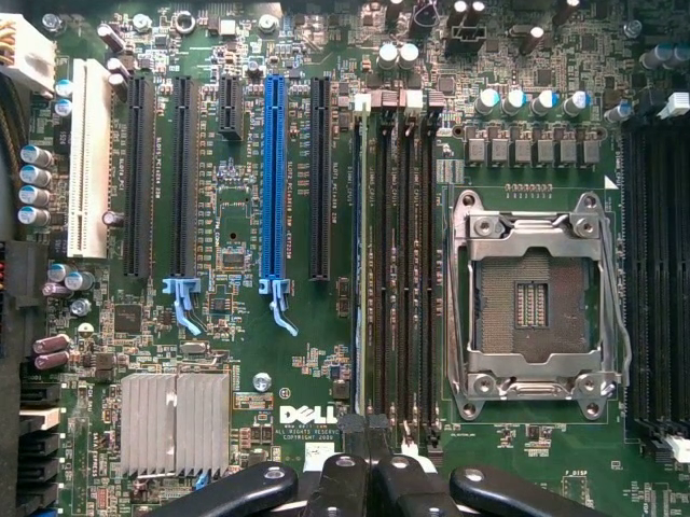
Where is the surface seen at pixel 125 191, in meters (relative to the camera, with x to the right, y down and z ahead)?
(-0.101, -0.033, 0.194)

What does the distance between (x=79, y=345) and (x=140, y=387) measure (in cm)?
3.9

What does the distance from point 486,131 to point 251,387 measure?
0.522ft

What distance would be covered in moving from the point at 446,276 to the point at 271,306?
0.259ft

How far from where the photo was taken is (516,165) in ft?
0.64

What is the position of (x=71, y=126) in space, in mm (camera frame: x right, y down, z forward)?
(-124, -63, 192)

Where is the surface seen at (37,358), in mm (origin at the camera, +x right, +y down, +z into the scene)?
(-131, 40, 179)

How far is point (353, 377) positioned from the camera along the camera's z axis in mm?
190

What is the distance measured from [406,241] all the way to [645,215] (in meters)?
0.11

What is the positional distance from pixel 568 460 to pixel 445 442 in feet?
0.19

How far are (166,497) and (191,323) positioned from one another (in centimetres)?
8.2

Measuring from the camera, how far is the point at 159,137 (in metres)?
0.20

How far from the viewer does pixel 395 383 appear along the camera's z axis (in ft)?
0.62

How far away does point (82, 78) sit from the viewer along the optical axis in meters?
0.18

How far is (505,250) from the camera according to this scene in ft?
0.61

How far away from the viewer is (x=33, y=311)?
0.18m

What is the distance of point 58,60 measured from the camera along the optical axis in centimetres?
19.6

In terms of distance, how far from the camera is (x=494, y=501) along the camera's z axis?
81 mm
